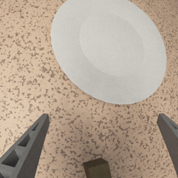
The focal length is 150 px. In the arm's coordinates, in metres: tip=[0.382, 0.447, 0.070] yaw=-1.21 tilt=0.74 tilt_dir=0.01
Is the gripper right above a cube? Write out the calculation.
Cube: pixel (97, 171)
Where the gripper would land, going straight down: (71, 119)
Gap right in the image ≈ 0.032 m
Gap up in the image ≈ -0.076 m
Image right, in the arm's axes = (cos(yaw), sin(yaw)) = (cos(-1.21), sin(-1.21)) = (0.353, -0.936)
Image up, in the arm's axes = (-sin(yaw), cos(yaw)) = (0.936, 0.353)
Move = gap right × image right + gap up × image up = 0.032 × (0.353, -0.936) + (-0.076) × (0.936, 0.353) = (-0.060, -0.057) m
Goal = tip + move = (0.382, 0.447) + (-0.060, -0.057) = (0.322, 0.390) m
Length of the move = √((-0.060)² + (-0.057)²) = 0.083 m
Lined up (within 0.02 m)? 0.083 ≥ 0.02, so no
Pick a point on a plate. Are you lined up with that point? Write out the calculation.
Plate: pixel (108, 47)
Where the gripper would land, going straight down: (71, 119)
Gap right in the image ≈ 0.063 m
Gap up in the image ≈ 0.131 m
Image right, in the arm's axes = (cos(yaw), sin(yaw)) = (cos(-1.21), sin(-1.21)) = (0.353, -0.936)
Image up, in the arm's axes = (-sin(yaw), cos(yaw)) = (0.936, 0.353)
Move = gap right × image right + gap up × image up = 0.063 × (0.353, -0.936) + 0.131 × (0.936, 0.353) = (0.145, -0.013) m
Goal = tip + move = (0.382, 0.447) + (0.145, -0.013) = (0.527, 0.434) m
Length of the move = √(0.145² + (-0.013)²) = 0.146 m
Lined up (within 0.02 m)? 0.146 ≥ 0.02, so no
